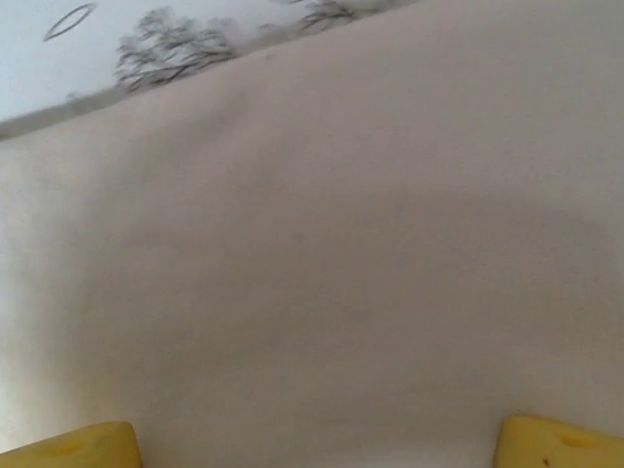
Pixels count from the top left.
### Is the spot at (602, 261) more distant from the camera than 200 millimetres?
no

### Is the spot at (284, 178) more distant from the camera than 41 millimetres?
yes

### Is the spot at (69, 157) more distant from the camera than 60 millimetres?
yes

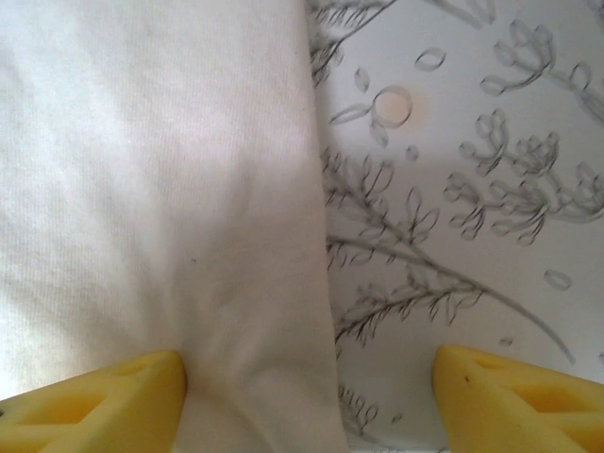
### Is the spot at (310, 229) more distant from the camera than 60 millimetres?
yes

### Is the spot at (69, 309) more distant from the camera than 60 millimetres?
yes

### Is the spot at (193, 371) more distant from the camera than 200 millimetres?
no

